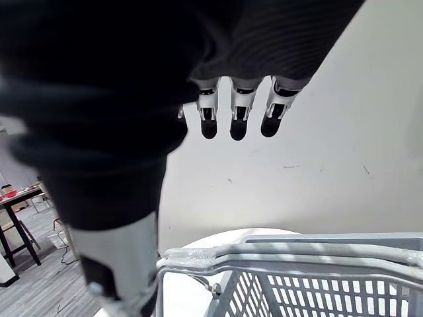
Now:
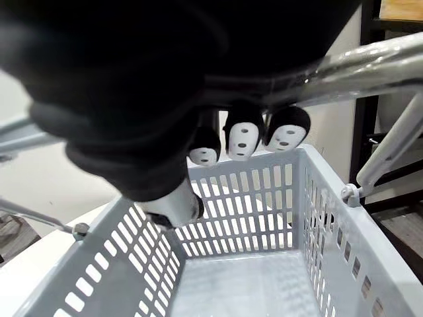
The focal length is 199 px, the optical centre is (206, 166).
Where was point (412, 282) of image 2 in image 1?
out of view
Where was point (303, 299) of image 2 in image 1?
out of view
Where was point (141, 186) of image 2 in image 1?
on the gripper
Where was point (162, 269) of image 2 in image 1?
out of view
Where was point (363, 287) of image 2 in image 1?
out of view
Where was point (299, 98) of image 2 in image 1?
moved
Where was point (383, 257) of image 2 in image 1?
out of view
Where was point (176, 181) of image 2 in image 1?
on the gripper
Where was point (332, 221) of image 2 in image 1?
out of view
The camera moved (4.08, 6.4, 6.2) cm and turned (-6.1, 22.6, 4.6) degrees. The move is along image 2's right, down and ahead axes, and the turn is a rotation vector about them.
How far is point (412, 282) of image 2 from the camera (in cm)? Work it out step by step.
Same point in image 1: out of view, so can't triangulate
Depth by eye ≈ 8.3 cm
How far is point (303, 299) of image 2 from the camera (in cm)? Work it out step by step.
Same point in image 1: out of view, so can't triangulate
Depth by eye ≈ 26.5 cm
